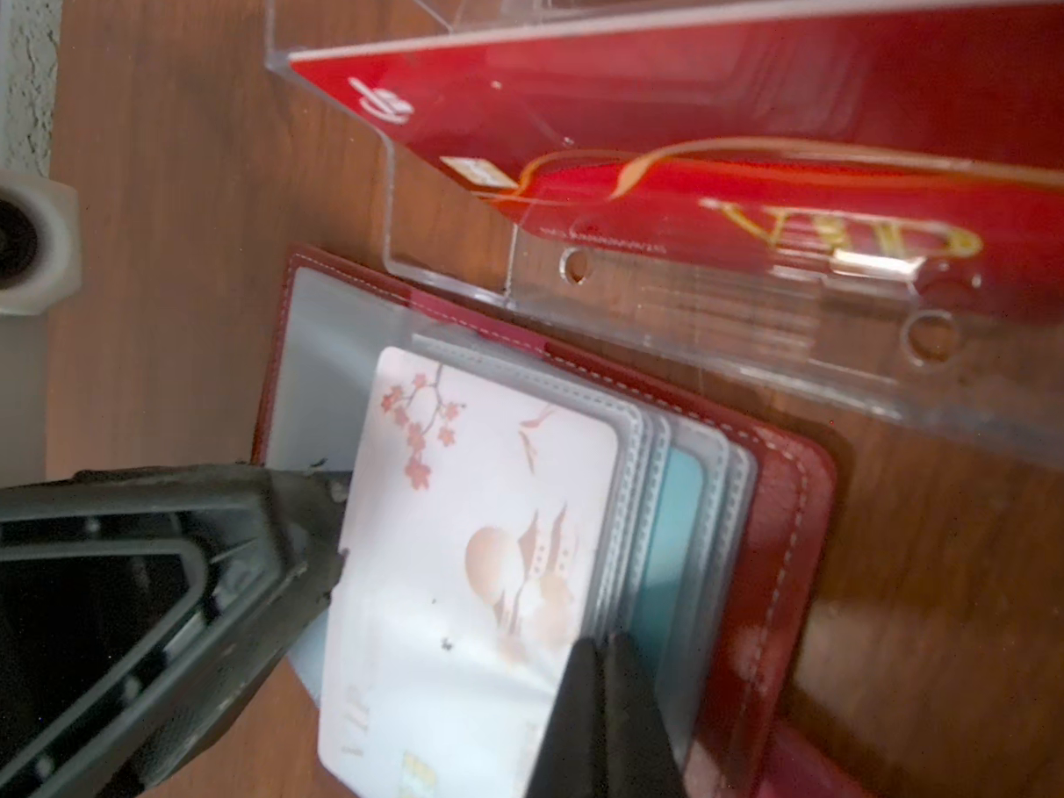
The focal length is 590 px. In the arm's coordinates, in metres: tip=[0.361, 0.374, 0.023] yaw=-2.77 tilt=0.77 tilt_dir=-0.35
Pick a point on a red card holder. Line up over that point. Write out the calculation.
Red card holder: at (784, 514)
Going straight down, the gripper lands at: (648, 632)
Offset right in the image ≈ 0.026 m
Offset up in the image ≈ 0.024 m
Image right, in the arm's axes = (cos(yaw), sin(yaw)) = (cos(-2.77), sin(-2.77)) = (-0.932, -0.363)
Image up, in the arm's axes = (-sin(yaw), cos(yaw)) = (0.363, -0.932)
Move = offset right · image right + offset up · image up = 0.026 · (-0.932, -0.363) + 0.024 · (0.363, -0.932) = (-0.016, -0.032) m
Goal = tip + move = (0.361, 0.374) + (-0.016, -0.032) = (0.345, 0.342) m
Distance to move = √((-0.016)² + (-0.032)²) = 0.036 m
Lined up to begin with (within 0.02 m)? 0.036 ≥ 0.02, so no
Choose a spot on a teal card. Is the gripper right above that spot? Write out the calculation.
Teal card: at (658, 549)
Going straight down, the gripper lands at: (648, 632)
Offset right in the image ≈ 0.010 m
Offset up in the image ≈ 0.020 m
Image right, in the arm's axes = (cos(yaw), sin(yaw)) = (cos(-2.77), sin(-2.77)) = (-0.932, -0.363)
Image up, in the arm's axes = (-sin(yaw), cos(yaw)) = (0.363, -0.932)
Move = offset right · image right + offset up · image up = 0.010 · (-0.932, -0.363) + 0.020 · (0.363, -0.932) = (-0.002, -0.022) m
Goal = tip + move = (0.361, 0.374) + (-0.002, -0.022) = (0.359, 0.352) m
Distance to move = √((-0.002)² + (-0.022)²) = 0.022 m
Lined up (within 0.02 m)? 0.022 ≥ 0.02, so no
